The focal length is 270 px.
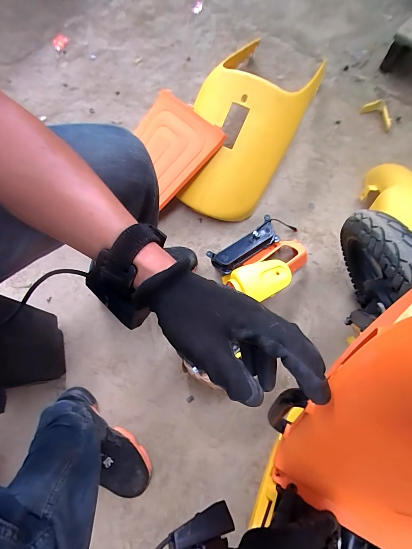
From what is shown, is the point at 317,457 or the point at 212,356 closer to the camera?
the point at 212,356

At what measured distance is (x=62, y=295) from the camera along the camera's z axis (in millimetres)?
748

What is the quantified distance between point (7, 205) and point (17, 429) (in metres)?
0.649

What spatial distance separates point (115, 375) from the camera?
2.215ft

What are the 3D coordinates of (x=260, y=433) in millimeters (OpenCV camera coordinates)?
(125, 366, 626)

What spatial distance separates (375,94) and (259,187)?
560 millimetres

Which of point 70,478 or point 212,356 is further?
point 70,478

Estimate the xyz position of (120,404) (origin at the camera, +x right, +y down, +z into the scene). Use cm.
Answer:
(-20.5, 31.1, 65.3)

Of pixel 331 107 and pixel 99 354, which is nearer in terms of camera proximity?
pixel 99 354

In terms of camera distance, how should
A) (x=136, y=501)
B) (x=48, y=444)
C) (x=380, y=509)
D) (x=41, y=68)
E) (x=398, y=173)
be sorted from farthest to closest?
(x=41, y=68) → (x=398, y=173) → (x=136, y=501) → (x=48, y=444) → (x=380, y=509)

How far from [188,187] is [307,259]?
380mm

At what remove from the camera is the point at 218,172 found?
29.55 inches

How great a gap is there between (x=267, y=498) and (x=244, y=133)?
0.755 meters

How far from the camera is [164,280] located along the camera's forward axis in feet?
0.710

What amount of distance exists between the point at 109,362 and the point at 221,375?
56.3cm

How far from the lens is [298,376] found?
8.42 inches

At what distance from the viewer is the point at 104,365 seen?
2.251 feet

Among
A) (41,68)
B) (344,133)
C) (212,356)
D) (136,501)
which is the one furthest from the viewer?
(41,68)

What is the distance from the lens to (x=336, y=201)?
2.647 ft

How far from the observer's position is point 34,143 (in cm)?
21.9

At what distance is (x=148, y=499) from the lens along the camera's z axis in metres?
0.603

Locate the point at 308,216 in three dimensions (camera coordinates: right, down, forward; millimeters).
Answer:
(296, -170, 791)

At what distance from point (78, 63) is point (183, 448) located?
51.11 inches
